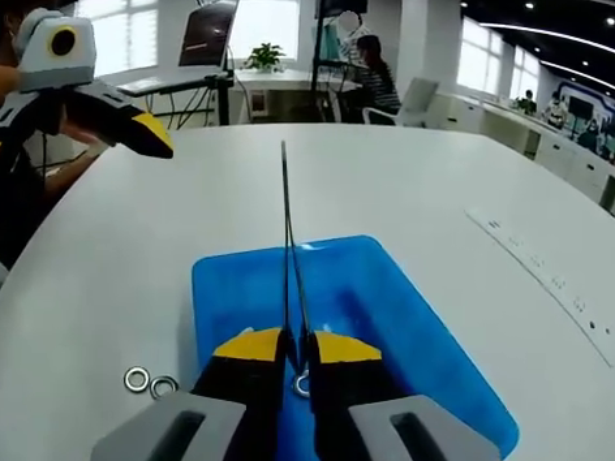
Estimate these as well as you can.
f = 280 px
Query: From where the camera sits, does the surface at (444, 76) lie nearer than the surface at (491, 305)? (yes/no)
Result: no
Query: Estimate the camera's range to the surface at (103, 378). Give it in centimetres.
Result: 12.4cm
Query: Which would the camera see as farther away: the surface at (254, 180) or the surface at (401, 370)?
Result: the surface at (254, 180)
